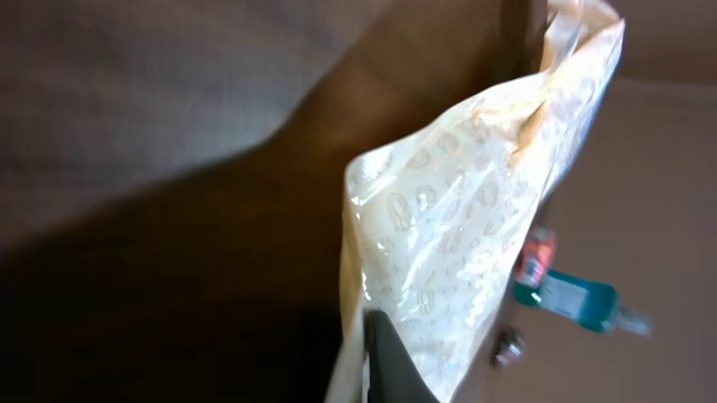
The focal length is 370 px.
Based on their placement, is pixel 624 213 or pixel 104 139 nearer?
pixel 104 139

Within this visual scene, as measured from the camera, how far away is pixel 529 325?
2.446 ft

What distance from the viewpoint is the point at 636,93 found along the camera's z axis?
658 mm

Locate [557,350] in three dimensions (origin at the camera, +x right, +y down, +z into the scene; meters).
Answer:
(0.396, 0.297, 0.719)

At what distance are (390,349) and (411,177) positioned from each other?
59 millimetres

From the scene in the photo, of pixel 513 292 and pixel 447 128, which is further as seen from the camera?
pixel 513 292

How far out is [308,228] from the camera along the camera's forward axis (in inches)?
3.28

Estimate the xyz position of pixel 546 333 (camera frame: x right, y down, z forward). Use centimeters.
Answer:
(37.8, 26.5, 73.0)

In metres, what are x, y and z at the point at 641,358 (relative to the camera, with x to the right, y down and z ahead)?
(0.511, 0.284, 0.650)

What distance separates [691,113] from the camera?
0.619 m

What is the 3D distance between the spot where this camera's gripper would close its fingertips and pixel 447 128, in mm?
78

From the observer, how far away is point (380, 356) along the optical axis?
0.227ft

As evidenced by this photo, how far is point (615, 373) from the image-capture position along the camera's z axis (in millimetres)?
669

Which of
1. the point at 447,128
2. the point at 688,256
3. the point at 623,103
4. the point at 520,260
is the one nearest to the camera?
the point at 447,128

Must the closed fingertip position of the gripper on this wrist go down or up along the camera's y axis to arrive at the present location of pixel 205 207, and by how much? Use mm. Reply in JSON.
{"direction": "up", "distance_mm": 33}

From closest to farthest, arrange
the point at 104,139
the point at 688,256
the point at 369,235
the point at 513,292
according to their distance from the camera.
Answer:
the point at 104,139 → the point at 369,235 → the point at 513,292 → the point at 688,256

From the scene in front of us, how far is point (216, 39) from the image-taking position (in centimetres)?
5.4

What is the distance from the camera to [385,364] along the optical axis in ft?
0.218

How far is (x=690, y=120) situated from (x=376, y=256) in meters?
0.781

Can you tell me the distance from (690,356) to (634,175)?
0.323 m

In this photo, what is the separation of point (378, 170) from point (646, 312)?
778mm

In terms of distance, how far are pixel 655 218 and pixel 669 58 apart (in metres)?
0.271

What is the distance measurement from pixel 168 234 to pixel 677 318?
2.755 ft

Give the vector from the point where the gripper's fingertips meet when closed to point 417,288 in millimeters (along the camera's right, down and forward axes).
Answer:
(21, -3, 32)

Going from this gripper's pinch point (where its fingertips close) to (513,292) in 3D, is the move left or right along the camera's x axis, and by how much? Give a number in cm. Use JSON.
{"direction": "right", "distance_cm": 23.7}

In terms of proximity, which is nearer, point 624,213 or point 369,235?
point 369,235

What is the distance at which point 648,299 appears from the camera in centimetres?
64.7
